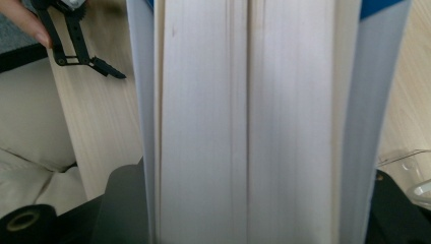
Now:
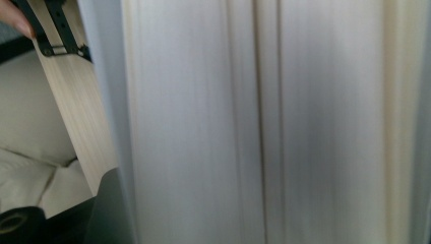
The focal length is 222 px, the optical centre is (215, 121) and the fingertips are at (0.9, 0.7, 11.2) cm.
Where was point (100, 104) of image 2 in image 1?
[104, 112]
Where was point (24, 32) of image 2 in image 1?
[43, 42]
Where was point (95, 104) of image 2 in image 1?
[99, 112]
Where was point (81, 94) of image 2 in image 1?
[87, 102]
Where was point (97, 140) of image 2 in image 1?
[97, 147]
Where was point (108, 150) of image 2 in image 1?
[107, 158]
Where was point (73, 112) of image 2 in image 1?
[78, 119]
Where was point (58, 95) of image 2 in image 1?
[65, 101]
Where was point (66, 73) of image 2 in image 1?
[75, 82]
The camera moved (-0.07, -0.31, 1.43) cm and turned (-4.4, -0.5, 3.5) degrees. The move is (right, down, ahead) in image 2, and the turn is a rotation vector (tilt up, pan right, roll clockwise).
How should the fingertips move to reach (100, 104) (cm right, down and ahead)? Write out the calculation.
Same point in image 1: (104, 112)
Lens distortion: small
Corrected for the turn = (104, 112) rotated by (4.4, 0.5, -3.5) degrees = (105, 102)
Shift in x = 105 - 100 = 5 px, too small to triangulate
Depth by eye ≈ 27.3 cm
Right of the camera ≈ -14.3 cm
Down from the camera ≈ -2.2 cm
From the fingertips = (right, down, depth) - fingertips = (-14.3, -2.2, 27.3) - (0.9, 0.7, 11.2) = (-15.2, -2.9, 16.1) cm
Between the fingers? no
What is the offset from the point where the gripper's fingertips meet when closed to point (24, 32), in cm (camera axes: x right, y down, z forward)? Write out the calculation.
Same point in image 1: (43, 42)
Lens distortion: small
Corrected for the turn = (43, 42) rotated by (4.4, 0.5, -3.5) degrees = (36, 34)
Shift in x = 36 - 24 = 12 px
Pixels from centre = 36 - 215 = -179 px
Depth = (focal length × move right - pixels from centre × move ahead) / shift = (222 × (-0.07) - (-179) × 1.43) / 12 = (-15.54 - (-255.97)) / 12 = 240.43 / 12 = 20.0 cm
Right of the camera ≈ -17.3 cm
Down from the camera ≈ -8.2 cm
From the fingertips = (right, down, depth) - fingertips = (-17.3, -8.2, 20.0) - (0.9, 0.7, 11.2) = (-18.2, -8.9, 8.8) cm
Between the fingers? no
